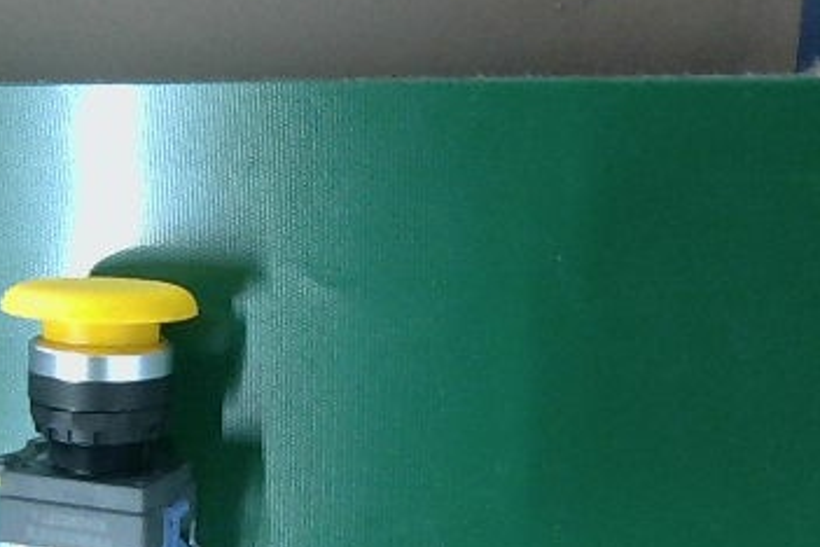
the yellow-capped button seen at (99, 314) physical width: 0.6 inches
